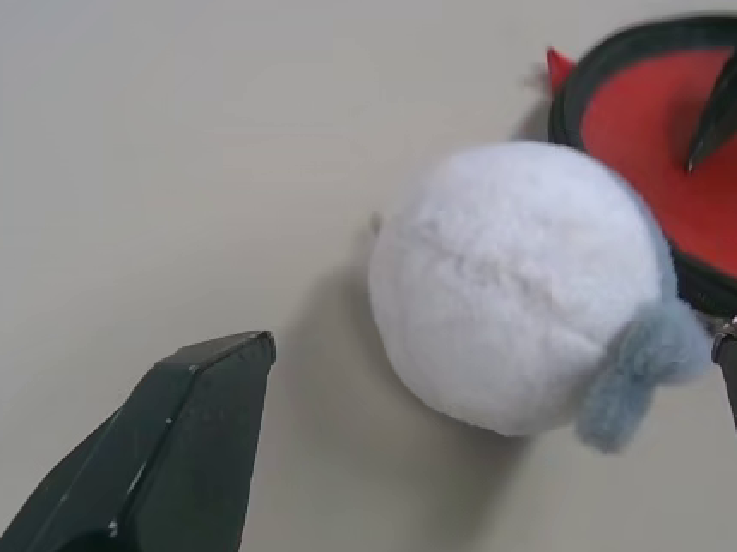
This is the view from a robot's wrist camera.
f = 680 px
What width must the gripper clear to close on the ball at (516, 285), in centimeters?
about 7.4 cm

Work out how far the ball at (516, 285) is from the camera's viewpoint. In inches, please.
about 5.5 in

